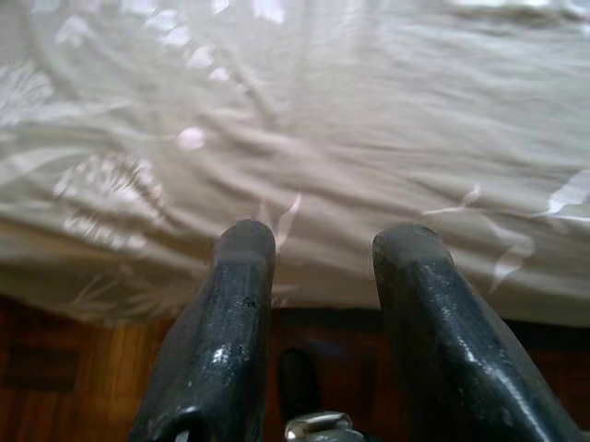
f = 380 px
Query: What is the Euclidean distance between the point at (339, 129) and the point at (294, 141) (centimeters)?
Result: Approx. 3.9 centimeters.
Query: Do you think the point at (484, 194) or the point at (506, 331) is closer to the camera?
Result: The point at (506, 331).
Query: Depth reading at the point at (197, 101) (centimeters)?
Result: Approx. 30.8 centimeters.
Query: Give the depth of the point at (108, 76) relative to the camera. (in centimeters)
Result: Approx. 31.1 centimeters.
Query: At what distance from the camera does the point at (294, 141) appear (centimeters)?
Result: Approx. 30.2 centimeters.
